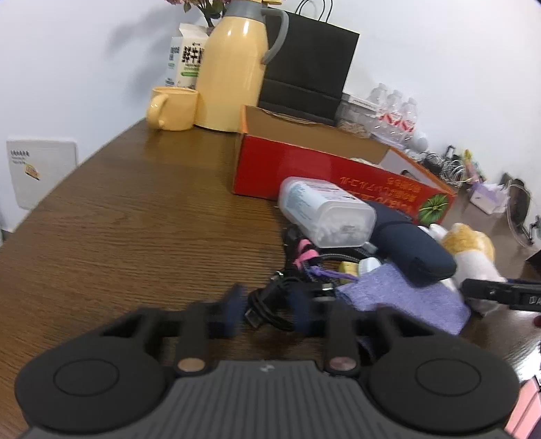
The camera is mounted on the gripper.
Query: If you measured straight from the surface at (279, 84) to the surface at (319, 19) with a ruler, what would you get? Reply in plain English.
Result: Estimated: 254 millimeters.
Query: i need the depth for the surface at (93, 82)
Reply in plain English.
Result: Looks like 597 millimeters.
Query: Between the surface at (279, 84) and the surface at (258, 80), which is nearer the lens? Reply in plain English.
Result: That would be the surface at (258, 80).
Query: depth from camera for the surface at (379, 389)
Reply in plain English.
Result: 46 millimeters or so.
